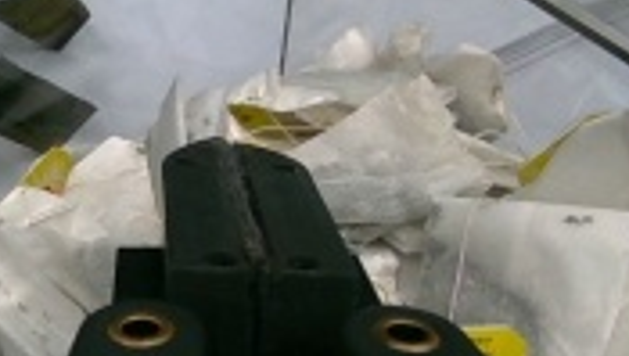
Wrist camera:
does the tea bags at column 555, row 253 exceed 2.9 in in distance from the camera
Yes.
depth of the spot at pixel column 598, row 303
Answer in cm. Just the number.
16.1
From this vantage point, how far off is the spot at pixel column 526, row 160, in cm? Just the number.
20.0
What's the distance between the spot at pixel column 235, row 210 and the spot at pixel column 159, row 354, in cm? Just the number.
3.2
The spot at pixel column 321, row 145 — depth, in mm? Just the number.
197
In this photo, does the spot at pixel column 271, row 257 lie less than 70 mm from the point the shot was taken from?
No.
